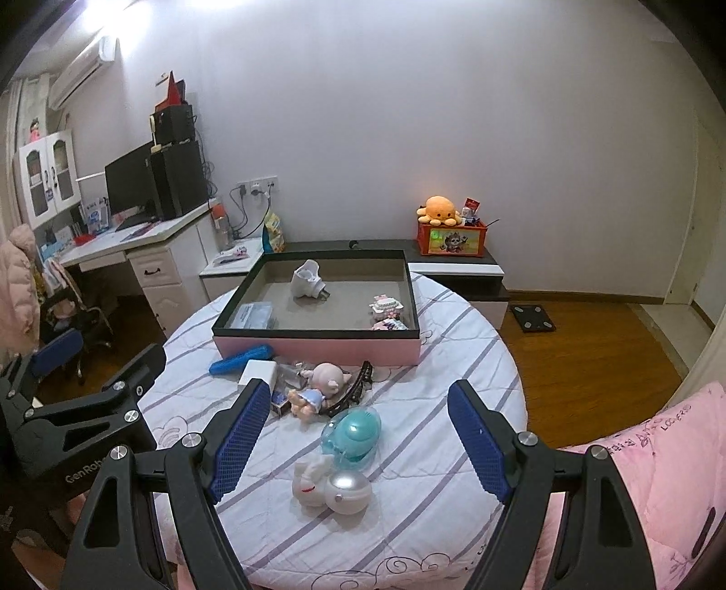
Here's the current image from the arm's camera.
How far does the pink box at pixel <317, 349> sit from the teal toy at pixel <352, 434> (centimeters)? About 12.9 centimeters.
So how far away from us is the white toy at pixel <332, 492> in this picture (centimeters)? About 19.7 centimeters.
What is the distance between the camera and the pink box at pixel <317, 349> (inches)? About 13.9 inches.
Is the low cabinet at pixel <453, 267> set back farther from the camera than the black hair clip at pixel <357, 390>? Yes.
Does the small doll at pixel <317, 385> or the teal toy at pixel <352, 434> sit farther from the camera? The small doll.
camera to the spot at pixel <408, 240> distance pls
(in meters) About 1.482 meters.
